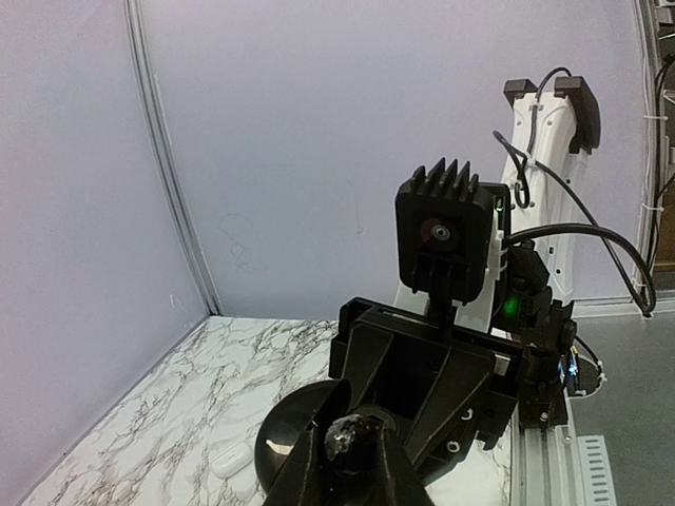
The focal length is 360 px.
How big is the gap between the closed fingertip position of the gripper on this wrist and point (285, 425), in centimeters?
2.0

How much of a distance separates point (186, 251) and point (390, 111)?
1.987 feet

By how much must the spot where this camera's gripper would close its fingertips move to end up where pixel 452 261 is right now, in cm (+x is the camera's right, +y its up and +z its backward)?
(4.0, 5.2, -3.8)

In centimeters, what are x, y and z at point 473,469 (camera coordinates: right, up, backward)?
(15.5, -25.1, -35.9)

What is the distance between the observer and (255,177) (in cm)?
73.5

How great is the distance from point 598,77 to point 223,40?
72.0 centimetres

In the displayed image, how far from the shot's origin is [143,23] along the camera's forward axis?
0.647 metres

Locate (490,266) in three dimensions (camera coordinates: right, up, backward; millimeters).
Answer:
(67, -3, -152)

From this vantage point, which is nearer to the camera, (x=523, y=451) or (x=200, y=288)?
(x=523, y=451)

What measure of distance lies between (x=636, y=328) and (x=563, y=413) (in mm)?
264

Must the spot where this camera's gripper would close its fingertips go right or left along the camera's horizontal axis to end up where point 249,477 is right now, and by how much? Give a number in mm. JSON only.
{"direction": "left", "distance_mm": 129}

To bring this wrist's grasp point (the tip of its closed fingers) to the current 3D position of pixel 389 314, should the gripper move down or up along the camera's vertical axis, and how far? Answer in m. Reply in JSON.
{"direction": "up", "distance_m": 0.026}

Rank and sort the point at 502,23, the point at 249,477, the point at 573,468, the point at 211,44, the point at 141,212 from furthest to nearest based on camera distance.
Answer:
1. the point at 141,212
2. the point at 211,44
3. the point at 502,23
4. the point at 249,477
5. the point at 573,468

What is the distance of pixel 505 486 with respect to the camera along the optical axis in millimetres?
323

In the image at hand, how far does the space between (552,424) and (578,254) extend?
1.113 ft

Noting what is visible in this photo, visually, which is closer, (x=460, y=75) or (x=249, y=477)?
(x=249, y=477)

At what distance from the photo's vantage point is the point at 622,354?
0.444m

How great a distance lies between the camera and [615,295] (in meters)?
0.568

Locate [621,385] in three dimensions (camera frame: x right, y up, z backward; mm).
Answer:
(410, -185, -394)

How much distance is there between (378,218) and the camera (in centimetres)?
68.5

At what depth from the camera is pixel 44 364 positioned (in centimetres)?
47.8

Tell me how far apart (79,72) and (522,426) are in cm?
102.0

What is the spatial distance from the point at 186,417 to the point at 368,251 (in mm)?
473

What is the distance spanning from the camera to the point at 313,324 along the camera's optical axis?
74.9 cm

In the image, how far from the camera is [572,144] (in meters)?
0.334

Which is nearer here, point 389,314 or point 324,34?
point 389,314

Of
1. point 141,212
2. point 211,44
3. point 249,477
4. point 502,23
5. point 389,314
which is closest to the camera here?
point 389,314
